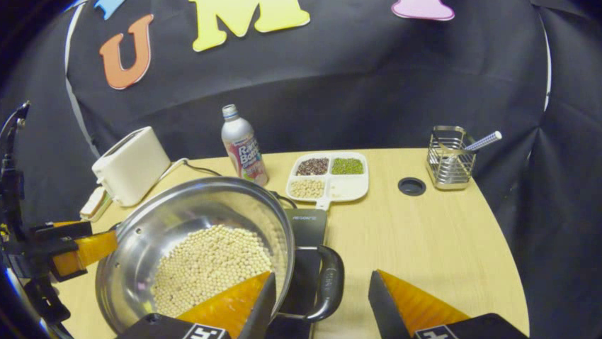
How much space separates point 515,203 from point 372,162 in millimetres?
661

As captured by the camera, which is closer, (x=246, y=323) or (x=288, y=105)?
(x=246, y=323)

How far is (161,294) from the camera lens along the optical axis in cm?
20.2

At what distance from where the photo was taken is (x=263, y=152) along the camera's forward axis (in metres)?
0.717

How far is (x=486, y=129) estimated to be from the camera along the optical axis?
1.665ft

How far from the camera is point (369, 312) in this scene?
0.678 ft

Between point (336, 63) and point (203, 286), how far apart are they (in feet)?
1.949

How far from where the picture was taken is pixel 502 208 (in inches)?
24.17

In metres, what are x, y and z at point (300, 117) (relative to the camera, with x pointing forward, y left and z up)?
(0.632, 0.003, 0.167)

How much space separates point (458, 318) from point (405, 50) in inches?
24.21

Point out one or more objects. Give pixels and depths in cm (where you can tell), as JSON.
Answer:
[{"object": "pot", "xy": [163, 225], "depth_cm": 27.6}, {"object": "wire utensil holder", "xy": [451, 159]}]

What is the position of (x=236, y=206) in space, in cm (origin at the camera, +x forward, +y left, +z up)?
(27.4, 8.0, -5.0)

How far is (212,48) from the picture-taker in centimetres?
55.6

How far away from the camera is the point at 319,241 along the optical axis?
0.898 ft

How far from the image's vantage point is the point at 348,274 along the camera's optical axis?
26.2 centimetres

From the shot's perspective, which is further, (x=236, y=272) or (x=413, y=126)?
(x=413, y=126)

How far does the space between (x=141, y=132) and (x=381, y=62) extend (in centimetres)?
70.4

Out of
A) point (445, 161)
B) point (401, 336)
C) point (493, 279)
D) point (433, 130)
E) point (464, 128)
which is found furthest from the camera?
point (464, 128)
